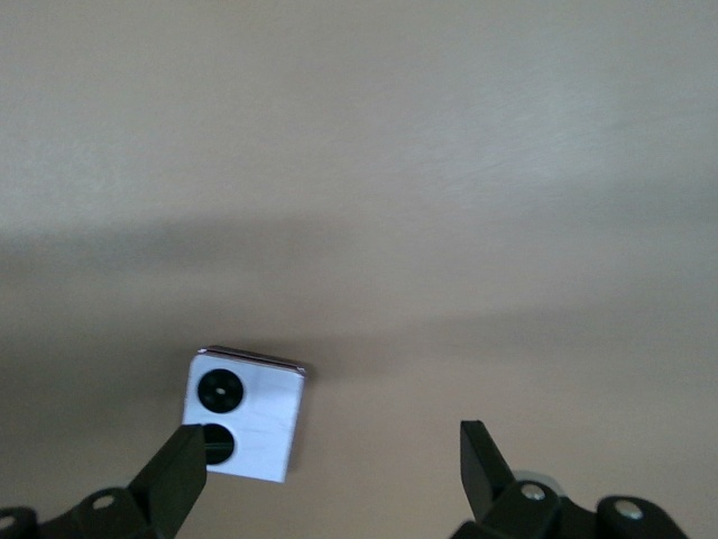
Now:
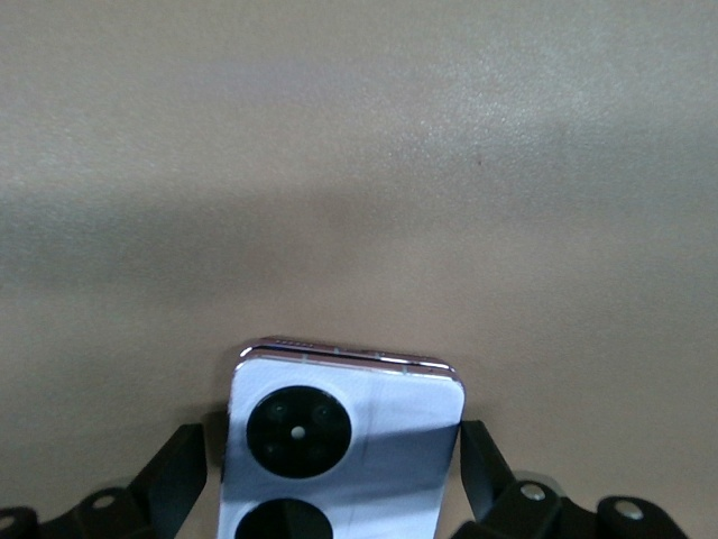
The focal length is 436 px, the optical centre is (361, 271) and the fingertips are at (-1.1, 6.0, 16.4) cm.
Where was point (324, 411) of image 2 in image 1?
[233, 382]
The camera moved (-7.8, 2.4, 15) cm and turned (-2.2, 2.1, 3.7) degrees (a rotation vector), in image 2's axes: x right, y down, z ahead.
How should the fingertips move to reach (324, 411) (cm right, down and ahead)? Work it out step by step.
In image 1: (233, 382)
Lens distortion: small
With the camera's turn undone = (233, 382) rotated by (2.2, -2.1, -3.7) degrees = (224, 374)
Parallax in x = 224 − 324 = -100 px
Pixels from centre = 224 − 361 = -137 px
Depth = (focal length × move right − pixels from centre × move ahead) ÷ parallax = (436 × (-7.8) − (-137) × 15) ÷ (-100) = (-3400.8 − (-2055)) ÷ (-100) = -1345.8 ÷ (-100) = 13.5 cm
Right of the camera = (x − centre x) × depth ÷ focal length = (324 − 361) × 13.5 ÷ 436 = -1.1 cm
Down from the camera = (y − centre y) × depth ÷ focal length = (411 − 271) × 13.5 ÷ 436 = 4.3 cm
From the fingertips = (right, down, depth) − fingertips = (-1.1, 4.3, 13.5) − (-1.1, 6.0, 16.4) = (0.0, -1.7, -2.9) cm
Between the fingers? no
